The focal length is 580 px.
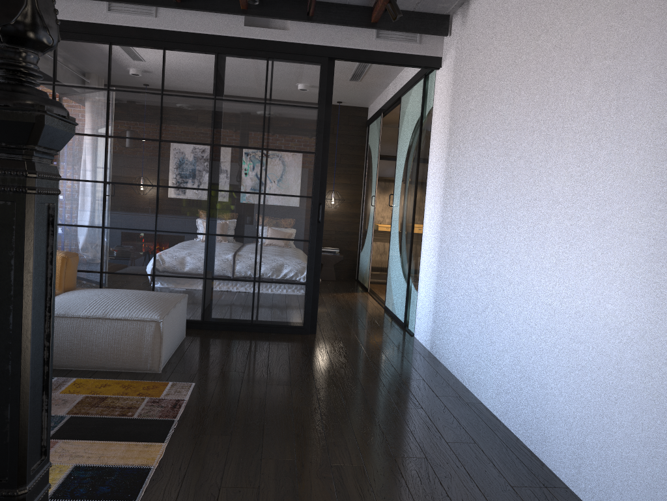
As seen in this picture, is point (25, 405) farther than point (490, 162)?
No

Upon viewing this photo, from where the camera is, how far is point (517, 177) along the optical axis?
320 centimetres

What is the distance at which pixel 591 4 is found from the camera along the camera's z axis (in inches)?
99.3

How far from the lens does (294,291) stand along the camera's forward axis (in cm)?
500

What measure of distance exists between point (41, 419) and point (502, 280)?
260 cm

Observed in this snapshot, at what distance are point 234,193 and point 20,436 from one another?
378cm

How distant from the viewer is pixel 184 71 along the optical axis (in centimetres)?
476

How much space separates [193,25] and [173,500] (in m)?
3.82

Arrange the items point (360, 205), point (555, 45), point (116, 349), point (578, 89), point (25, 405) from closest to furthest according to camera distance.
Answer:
point (25, 405) → point (578, 89) → point (555, 45) → point (116, 349) → point (360, 205)

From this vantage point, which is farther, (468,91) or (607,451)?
(468,91)

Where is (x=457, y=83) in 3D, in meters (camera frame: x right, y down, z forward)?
(0.95, -1.31, 4.43)

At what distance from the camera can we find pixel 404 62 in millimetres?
4894

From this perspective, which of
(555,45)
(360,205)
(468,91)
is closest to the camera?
(555,45)

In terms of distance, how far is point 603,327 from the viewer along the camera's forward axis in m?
2.28

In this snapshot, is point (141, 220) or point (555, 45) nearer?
point (555, 45)

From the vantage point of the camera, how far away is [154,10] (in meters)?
4.66

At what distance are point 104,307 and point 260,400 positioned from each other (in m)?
1.24

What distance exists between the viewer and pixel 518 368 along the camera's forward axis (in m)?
3.02

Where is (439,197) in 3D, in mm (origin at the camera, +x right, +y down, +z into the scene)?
(868, -466, 4739)

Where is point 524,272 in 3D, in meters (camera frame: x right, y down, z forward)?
(1.00, 0.09, 3.03)

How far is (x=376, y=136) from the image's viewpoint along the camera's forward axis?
26.6 ft

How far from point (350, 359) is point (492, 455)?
1.68 metres

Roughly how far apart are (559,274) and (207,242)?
3071mm
